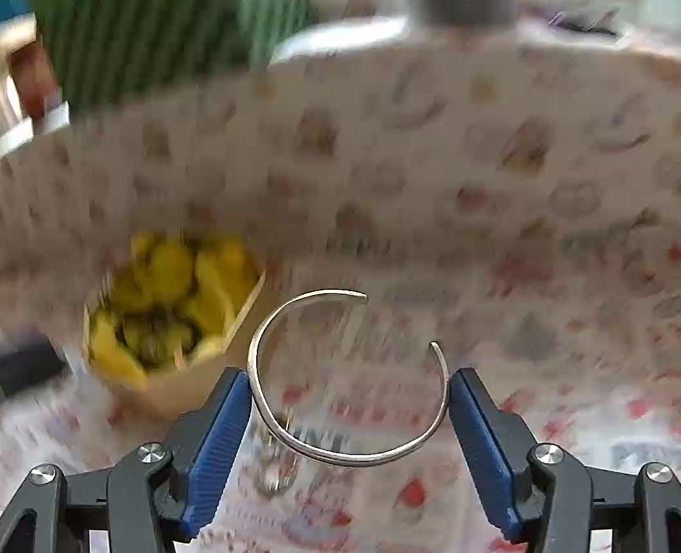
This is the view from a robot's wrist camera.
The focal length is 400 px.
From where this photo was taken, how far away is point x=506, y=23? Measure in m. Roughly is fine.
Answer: 0.19 m
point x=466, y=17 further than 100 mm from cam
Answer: yep
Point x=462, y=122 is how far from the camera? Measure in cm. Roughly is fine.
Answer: 21 cm
